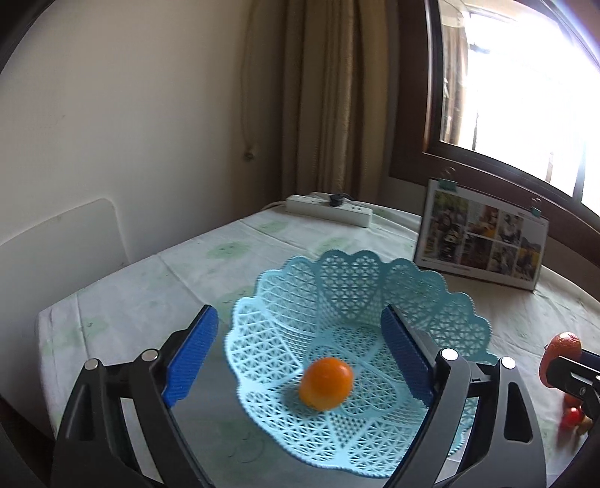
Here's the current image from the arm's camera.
### Would you say the point at column 128, row 156 sits under 1 metre away from the camera? (yes/no)
yes

### From the camera, how far is the point at column 254, row 153?
0.743 metres

### How far is the point at column 440, row 266 from me, looking through this camera?
0.318 metres

### Could you estimate how far the point at column 216, row 388 is from the camera?
0.151 metres

### Find the distance between the point at column 291, row 204 and the camera.
0.500 metres

